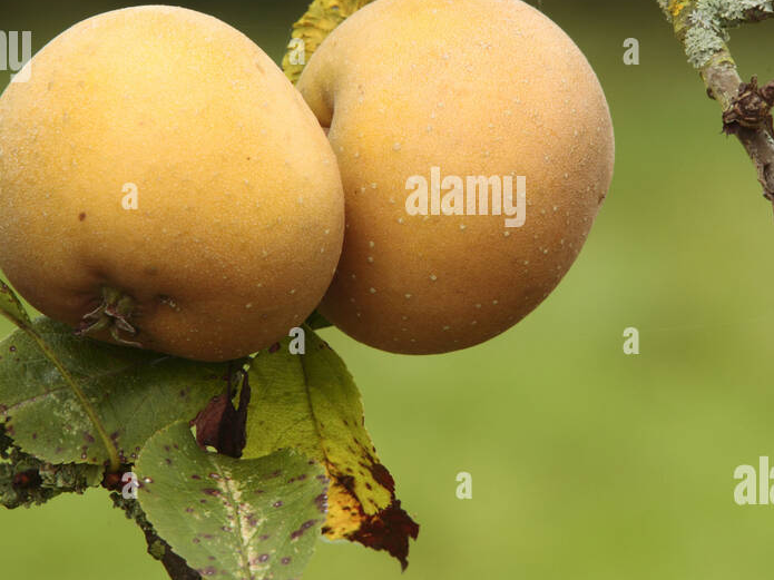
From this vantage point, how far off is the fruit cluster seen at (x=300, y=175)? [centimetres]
33.6 centimeters.
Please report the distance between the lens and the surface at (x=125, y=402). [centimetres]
35.9 centimeters.
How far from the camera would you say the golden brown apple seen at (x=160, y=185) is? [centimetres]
32.9 centimeters.
